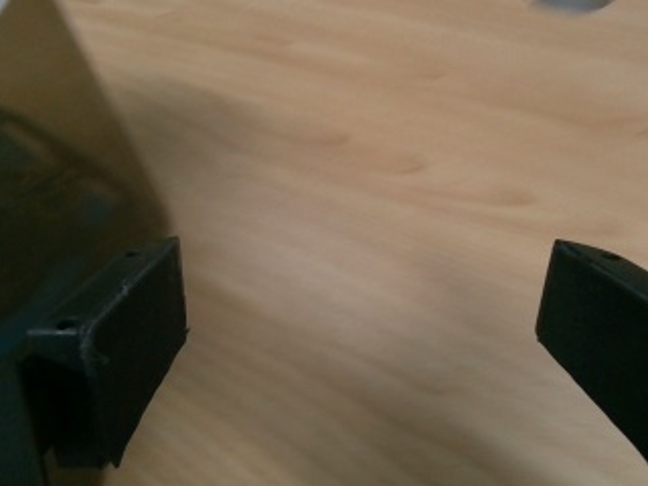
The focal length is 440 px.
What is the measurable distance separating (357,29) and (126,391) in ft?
0.86

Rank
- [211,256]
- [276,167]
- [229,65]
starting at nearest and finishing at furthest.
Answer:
[211,256] < [276,167] < [229,65]

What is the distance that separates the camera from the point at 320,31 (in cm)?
27.8

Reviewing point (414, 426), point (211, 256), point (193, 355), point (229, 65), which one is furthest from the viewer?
point (229, 65)

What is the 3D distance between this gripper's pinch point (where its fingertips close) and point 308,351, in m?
0.07

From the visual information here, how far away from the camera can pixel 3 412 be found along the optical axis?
0.05 m

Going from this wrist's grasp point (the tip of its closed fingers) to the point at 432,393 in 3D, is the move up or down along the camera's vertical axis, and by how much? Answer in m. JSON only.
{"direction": "down", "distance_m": 0.047}

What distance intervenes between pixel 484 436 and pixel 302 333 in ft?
0.24

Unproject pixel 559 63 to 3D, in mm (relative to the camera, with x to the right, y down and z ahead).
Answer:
(126, -96, 236)

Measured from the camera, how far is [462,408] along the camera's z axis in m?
0.15

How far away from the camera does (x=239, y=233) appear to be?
0.20 metres

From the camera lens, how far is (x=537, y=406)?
0.495 feet

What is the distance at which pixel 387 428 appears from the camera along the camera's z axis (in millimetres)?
153

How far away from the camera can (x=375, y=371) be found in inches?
6.44

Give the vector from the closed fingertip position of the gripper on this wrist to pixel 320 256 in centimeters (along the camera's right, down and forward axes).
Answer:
(-0.8, -0.1, 8.0)

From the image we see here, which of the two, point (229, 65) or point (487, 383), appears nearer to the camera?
point (487, 383)

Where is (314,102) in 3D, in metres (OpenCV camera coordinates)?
(-0.005, -0.078, 0.245)

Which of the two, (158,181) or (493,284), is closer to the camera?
(493,284)

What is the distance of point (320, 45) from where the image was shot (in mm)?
271

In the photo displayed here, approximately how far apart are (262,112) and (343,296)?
122 mm

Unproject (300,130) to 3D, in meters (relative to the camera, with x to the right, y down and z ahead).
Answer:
(-0.012, -0.060, 0.234)

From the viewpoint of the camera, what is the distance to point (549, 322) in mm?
95

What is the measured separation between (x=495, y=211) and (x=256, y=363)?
0.12 metres

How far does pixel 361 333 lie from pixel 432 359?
0.03 metres

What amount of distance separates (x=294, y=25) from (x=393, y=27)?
0.211ft

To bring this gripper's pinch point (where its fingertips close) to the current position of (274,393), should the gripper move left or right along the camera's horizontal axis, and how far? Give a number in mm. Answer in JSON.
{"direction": "left", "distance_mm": 26}

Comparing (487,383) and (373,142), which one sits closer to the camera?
(487,383)
